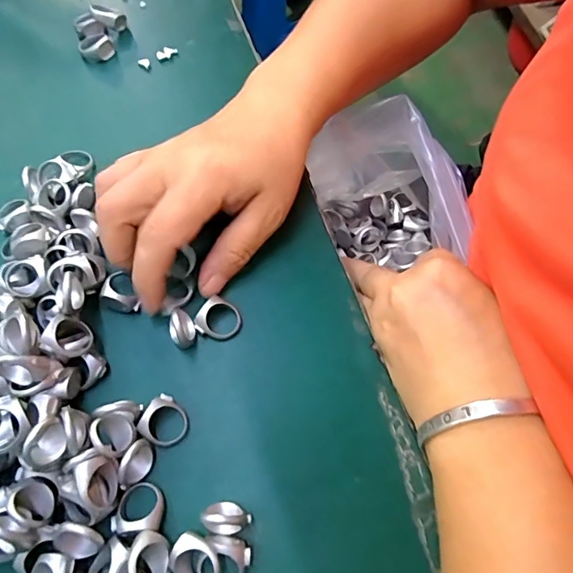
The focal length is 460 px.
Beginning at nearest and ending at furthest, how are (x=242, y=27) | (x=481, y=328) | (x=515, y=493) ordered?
(x=515, y=493), (x=481, y=328), (x=242, y=27)

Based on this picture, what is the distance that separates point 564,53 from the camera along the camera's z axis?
20.4 cm

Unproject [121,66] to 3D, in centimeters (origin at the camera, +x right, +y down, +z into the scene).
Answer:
(-11.9, -15.9, 33.6)

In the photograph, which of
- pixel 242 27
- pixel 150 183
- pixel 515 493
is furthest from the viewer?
pixel 242 27

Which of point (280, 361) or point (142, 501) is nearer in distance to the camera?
point (142, 501)

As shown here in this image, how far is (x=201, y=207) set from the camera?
0.225 m

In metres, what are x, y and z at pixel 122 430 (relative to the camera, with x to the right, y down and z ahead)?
(-0.076, 0.067, 0.216)

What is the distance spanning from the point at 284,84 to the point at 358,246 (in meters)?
0.144

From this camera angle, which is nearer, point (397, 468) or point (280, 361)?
point (397, 468)

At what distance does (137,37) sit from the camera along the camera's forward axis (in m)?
0.347

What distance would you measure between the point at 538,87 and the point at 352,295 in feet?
0.439

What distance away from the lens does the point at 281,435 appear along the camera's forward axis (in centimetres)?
23.3

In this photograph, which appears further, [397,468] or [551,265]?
[397,468]

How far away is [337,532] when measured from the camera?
0.214 meters

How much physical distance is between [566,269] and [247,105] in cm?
17.9

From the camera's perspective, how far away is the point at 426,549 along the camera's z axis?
209 millimetres

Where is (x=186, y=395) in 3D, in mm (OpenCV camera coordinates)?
(-51, 55, 237)

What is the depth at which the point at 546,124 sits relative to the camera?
0.691 feet

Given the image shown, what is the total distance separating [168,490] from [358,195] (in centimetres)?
25.2

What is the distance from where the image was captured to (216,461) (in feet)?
0.740

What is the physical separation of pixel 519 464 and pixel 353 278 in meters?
0.138

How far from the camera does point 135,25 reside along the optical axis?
35.2cm

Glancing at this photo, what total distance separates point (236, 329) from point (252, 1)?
98.4 cm
